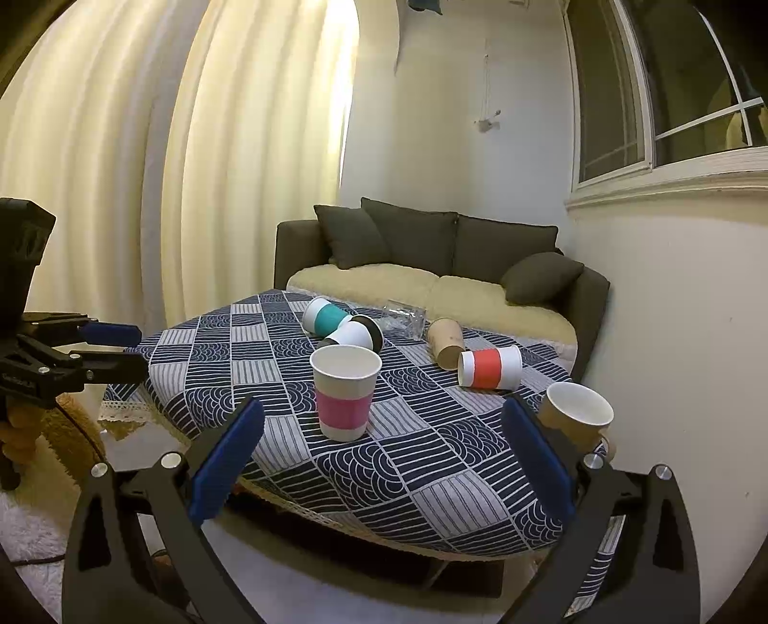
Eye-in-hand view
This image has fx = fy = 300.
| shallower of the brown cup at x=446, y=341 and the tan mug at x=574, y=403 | The tan mug |
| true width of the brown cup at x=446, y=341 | 2.3 inches |
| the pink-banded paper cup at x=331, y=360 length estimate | 4.2 inches |
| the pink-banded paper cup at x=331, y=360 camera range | 12.4 inches |
